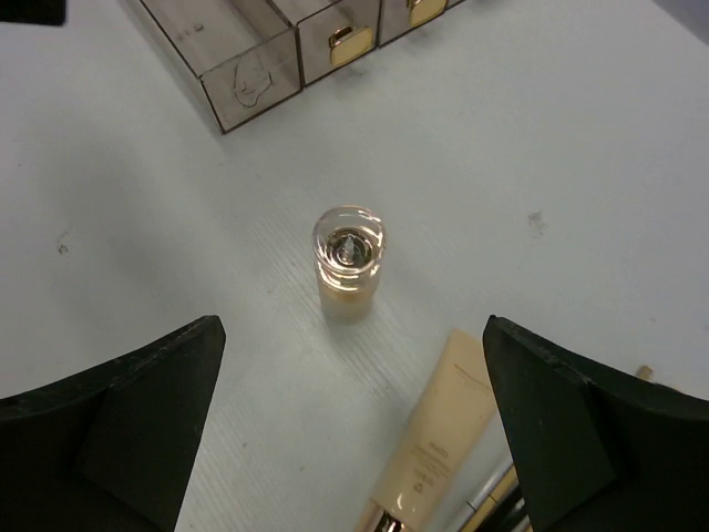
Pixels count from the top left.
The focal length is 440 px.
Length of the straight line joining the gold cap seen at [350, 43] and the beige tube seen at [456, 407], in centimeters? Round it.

Close to 28 centimeters.

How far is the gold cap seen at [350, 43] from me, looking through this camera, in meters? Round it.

It's about 0.33 meters away.

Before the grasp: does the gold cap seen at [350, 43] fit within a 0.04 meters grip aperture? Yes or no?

yes

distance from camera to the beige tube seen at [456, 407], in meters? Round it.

Roughly 0.27 meters from the viewpoint.

